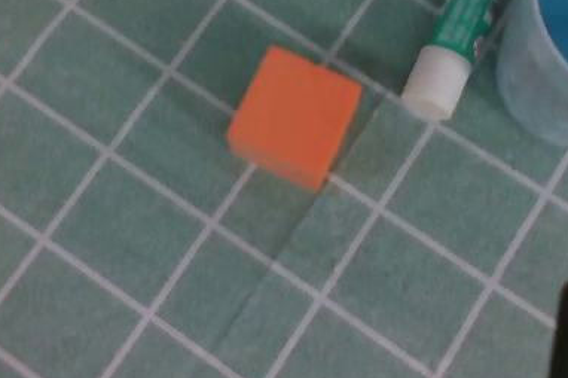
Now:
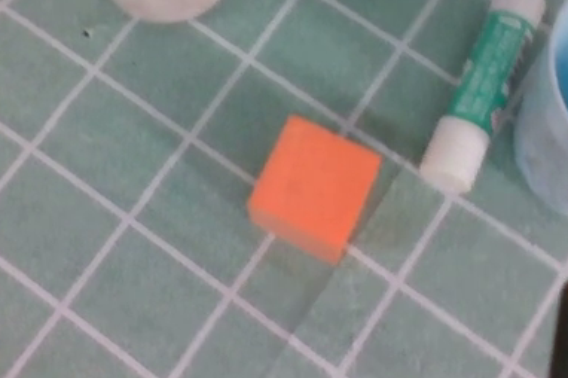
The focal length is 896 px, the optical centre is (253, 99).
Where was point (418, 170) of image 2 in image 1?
[399, 99]
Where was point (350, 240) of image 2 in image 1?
[331, 168]
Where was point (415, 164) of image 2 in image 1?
[397, 93]
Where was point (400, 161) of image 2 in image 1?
[382, 90]
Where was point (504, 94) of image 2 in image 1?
[487, 22]
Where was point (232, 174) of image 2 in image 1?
[212, 106]
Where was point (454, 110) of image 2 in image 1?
[436, 39]
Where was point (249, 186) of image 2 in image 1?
[228, 118]
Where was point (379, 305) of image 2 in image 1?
[361, 233]
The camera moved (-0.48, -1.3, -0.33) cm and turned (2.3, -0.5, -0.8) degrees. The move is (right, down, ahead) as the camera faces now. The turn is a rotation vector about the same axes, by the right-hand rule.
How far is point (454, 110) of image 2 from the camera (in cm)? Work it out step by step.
In image 1: (436, 39)
Lens distortion: small
With the camera's turn undone = (436, 39) rotated by (-2.3, 0.5, 0.8) degrees = (444, 78)
Shift in y = 78 - 110 = -32 px
Pixels from centre = 78 - 99 = -21 px
Depth = (focal length * move down - pixels from centre * move ahead) / shift = (896 * (-1.3) - (-21) * (-0.33)) / (-32) = (-1164.8 - 6.93) / (-32) = -1171.73 / (-32) = 36.6 cm
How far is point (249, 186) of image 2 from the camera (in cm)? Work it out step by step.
In image 1: (228, 118)
Lens distortion: small
With the camera's turn undone = (228, 118) rotated by (-2.3, 0.5, 0.8) degrees = (235, 154)
Shift in y = 154 - 186 = -32 px
Pixels from centre = 154 - 99 = 55 px
Depth = (focal length * move down - pixels from centre * move ahead) / shift = (896 * (-1.3) - 55 * (-0.33)) / (-32) = (-1164.8 - (-18.15)) / (-32) = -1146.65 / (-32) = 35.8 cm
